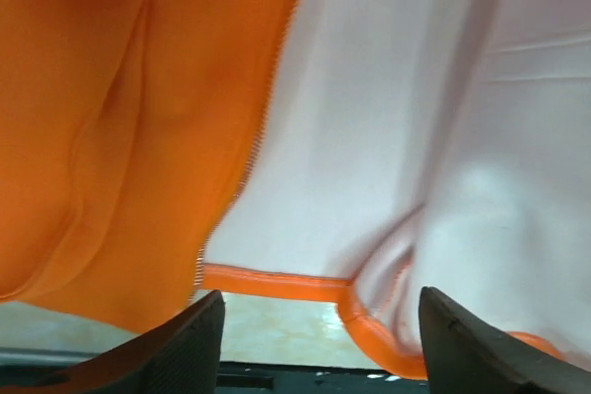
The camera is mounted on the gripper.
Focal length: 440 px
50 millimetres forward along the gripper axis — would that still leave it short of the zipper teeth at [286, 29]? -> yes
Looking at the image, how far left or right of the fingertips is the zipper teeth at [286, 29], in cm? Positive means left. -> 1.6
